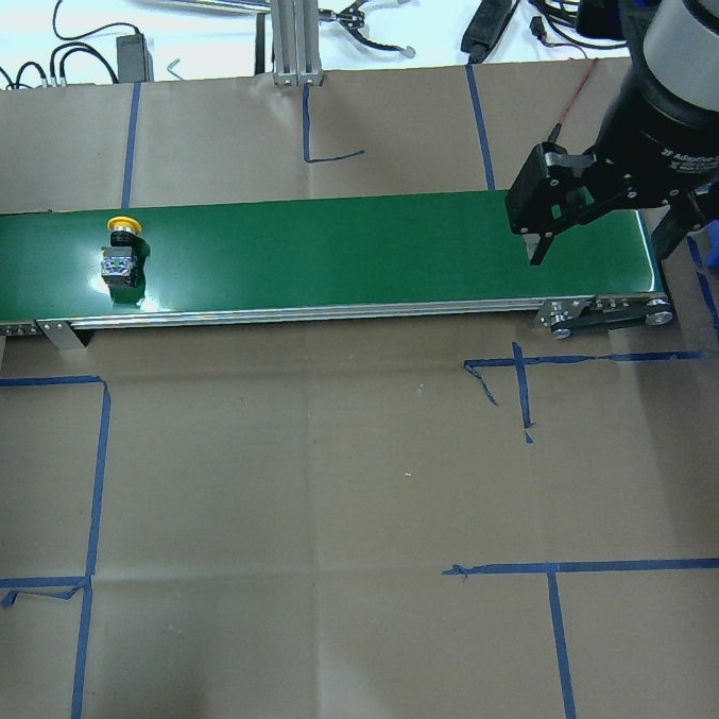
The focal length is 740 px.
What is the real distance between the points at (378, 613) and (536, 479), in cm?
22.9
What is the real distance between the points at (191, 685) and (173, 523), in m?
0.169
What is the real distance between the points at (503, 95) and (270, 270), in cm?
45.8
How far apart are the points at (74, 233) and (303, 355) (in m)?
0.316
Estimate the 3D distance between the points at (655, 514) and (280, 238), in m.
0.518
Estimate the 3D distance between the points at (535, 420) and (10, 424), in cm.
61.1
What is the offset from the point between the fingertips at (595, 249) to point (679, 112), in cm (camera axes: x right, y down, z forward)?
-1.2, -4.8, -14.2
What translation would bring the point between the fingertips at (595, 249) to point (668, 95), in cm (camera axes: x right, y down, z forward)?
-2.8, -5.0, -16.2
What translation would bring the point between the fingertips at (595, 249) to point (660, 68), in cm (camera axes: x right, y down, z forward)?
-3.7, -5.9, -17.1
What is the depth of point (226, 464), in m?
0.840
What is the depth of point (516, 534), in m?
0.795
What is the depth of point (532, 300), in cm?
83.8
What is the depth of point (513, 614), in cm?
76.1
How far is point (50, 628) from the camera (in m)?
0.779
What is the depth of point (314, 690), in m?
0.738
